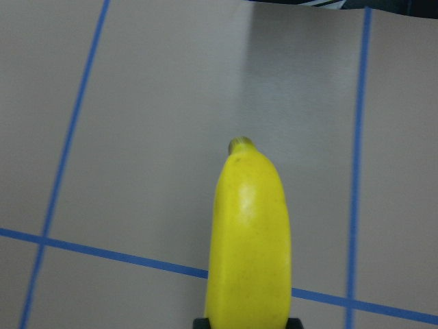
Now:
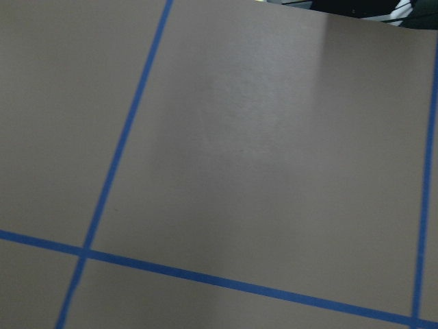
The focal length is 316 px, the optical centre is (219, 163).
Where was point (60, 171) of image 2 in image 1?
out of view
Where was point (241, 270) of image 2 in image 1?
[127, 237]
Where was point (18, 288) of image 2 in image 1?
out of view
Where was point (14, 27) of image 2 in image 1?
out of view
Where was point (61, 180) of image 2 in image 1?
out of view
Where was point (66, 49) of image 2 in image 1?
out of view
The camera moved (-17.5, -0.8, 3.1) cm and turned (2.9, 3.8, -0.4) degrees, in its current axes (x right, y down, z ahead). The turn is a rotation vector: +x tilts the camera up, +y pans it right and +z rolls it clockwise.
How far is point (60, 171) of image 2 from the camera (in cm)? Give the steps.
Match in image 1: out of view, so can't triangulate
Estimated depth ≈ 40.8 cm
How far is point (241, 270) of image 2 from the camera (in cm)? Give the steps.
Match in image 1: (127, 237)
Lens distortion: small
Without the rotation = (127, 237) rotated by (-2.9, -3.8, 0.4) degrees = (102, 255)
Shift in x = 102 − 241 = -139 px
Pixels from centre = 102 − 219 = -117 px
Depth = (focal length × move right − pixels from centre × move ahead) ÷ shift = (316 × (-17.5) − (-117) × 3.1) ÷ (-139) = (-5530 − (-362.7)) ÷ (-139) = -5167.3 ÷ (-139) = 37.2 cm
